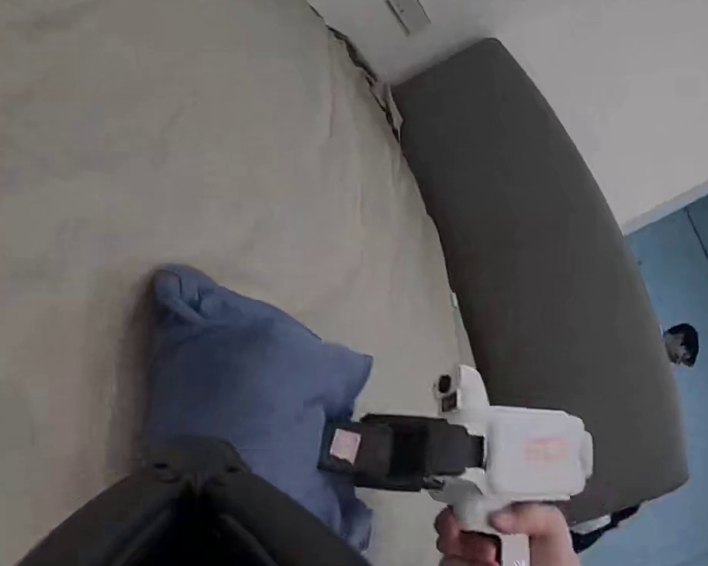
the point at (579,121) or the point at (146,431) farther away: The point at (579,121).
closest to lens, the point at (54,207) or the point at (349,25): The point at (54,207).
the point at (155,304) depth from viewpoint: 9 in.
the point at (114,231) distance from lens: 8 in.
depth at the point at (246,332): 8 in.
